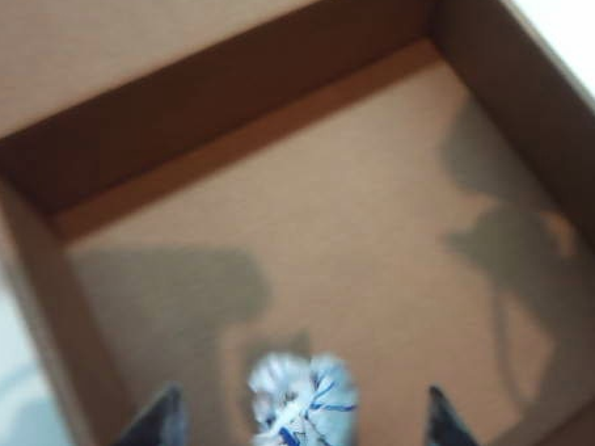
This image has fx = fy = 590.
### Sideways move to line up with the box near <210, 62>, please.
Best guess: 0.052 m left.

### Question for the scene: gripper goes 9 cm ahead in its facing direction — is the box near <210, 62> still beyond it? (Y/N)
Y

